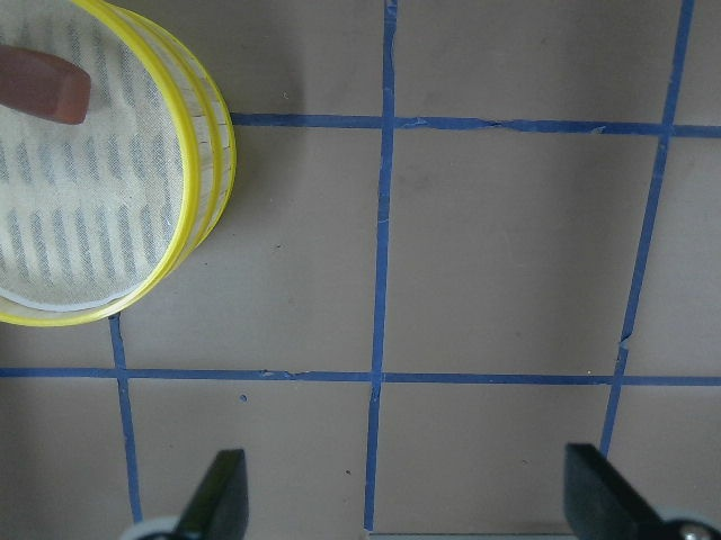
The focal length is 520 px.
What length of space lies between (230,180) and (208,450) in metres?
0.277

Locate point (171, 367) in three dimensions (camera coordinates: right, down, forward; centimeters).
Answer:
(-18.2, 9.3, 50.0)

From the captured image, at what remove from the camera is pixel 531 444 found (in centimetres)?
53.1

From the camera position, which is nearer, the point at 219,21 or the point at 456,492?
the point at 219,21

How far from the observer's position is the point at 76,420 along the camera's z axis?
51.5 centimetres

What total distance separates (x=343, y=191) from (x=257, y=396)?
0.217 m

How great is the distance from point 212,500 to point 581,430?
0.494m

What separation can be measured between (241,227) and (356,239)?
10.2cm

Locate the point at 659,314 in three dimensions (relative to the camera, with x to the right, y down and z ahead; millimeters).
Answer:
(278, 42, 490)

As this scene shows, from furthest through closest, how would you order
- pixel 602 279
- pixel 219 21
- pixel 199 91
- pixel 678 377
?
pixel 678 377 → pixel 602 279 → pixel 219 21 → pixel 199 91

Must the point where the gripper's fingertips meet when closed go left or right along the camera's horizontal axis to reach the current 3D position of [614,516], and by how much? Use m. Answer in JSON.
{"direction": "right", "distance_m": 0.044}

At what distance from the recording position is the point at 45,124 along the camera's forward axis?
0.350 meters

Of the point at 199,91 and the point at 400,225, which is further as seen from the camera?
the point at 400,225

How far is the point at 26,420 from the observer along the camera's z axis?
514 millimetres

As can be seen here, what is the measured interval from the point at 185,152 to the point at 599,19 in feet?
1.095

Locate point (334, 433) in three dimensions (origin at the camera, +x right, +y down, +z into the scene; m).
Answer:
(-0.029, 0.164, 0.524)

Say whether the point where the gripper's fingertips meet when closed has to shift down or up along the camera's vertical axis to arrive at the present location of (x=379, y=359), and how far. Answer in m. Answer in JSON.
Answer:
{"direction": "down", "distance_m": 0.028}

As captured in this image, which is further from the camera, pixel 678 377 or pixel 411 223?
pixel 678 377

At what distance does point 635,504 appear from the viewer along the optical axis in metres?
0.113

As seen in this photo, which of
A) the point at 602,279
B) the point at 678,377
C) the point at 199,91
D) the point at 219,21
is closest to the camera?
the point at 199,91

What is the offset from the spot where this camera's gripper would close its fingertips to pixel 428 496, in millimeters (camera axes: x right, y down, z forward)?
(57, 180, 387)

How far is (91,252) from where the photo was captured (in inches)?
14.80

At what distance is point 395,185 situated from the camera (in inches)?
17.71

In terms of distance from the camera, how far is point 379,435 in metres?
0.525

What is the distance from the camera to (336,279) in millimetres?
476

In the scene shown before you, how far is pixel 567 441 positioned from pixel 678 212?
246mm

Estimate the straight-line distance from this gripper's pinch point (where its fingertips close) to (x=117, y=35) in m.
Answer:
0.284
